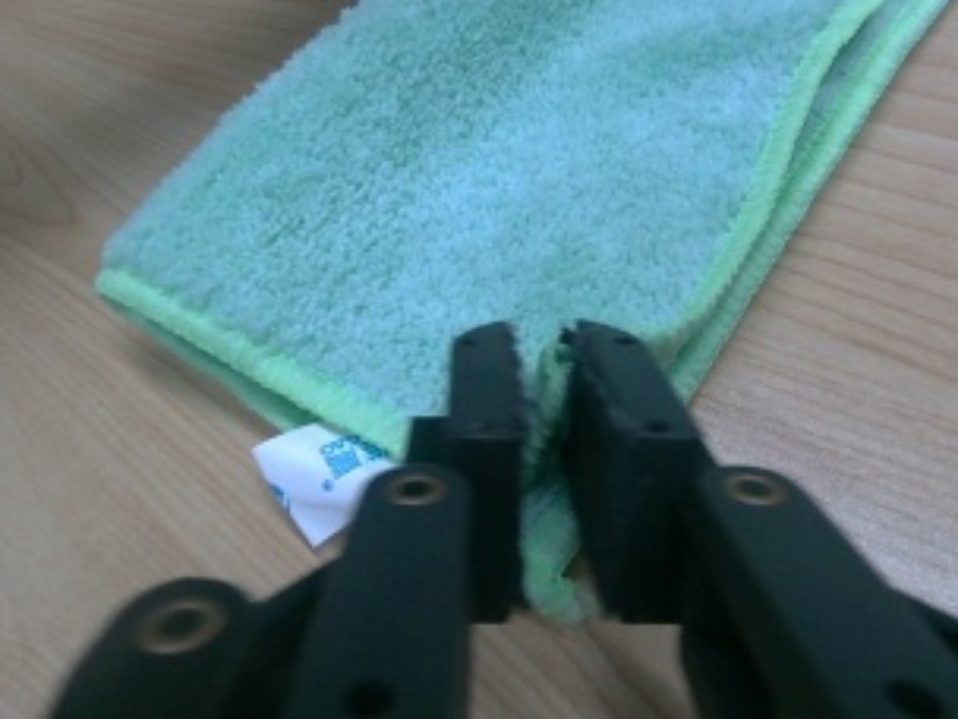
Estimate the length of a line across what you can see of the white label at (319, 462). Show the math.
Physical size ≈ 1.4 cm
Endpoints: (284, 507), (341, 436)
Apparent size = √((341 - 284)² + (507 - 436)²) = 91 px
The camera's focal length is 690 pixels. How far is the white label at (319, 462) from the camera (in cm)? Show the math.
Depth = focal length · physical size / apparent size = 690 · 1.4 / 91 = 10.6 cm
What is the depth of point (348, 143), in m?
0.165
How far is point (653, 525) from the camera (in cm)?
7.2
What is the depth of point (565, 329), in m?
0.108
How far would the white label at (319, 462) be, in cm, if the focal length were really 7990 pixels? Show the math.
Depth = focal length · physical size / apparent size = 7990 · 1.4 / 91 = 122.9 cm
